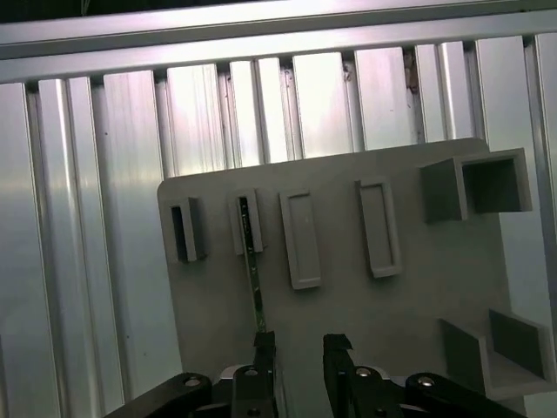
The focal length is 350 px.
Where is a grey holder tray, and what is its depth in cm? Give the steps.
Pixel: (354, 265)
Opposite edges: (174, 309), (504, 265)
Apparent span = sqrt((504 - 174)**2 + (309 - 265)**2) = 333 px
Physical span ~ 20.6 cm
Depth = focal length * physical span / apparent span = 350 * 20.6 / 333 = 21.7 cm
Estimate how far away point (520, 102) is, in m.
0.222
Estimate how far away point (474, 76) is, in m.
0.223
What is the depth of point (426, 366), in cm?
21.1
